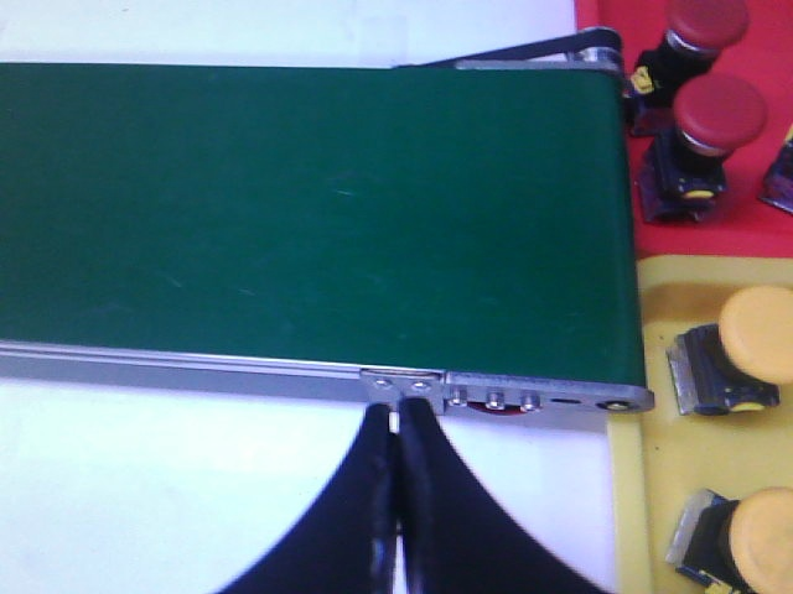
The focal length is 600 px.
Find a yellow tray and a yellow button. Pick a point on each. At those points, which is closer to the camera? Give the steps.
Yellow tray: at (667, 454), depth ≈ 28.2 cm
Yellow button: at (756, 322), depth ≈ 22.5 cm
Depths: 22.5 < 28.2
Answer: yellow button
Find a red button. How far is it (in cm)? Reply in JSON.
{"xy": [720, 110], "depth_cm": 26.3}
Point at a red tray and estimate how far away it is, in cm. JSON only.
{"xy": [745, 228], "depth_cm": 31.8}
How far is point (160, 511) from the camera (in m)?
0.294
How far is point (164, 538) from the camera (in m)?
0.288
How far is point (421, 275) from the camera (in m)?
0.254
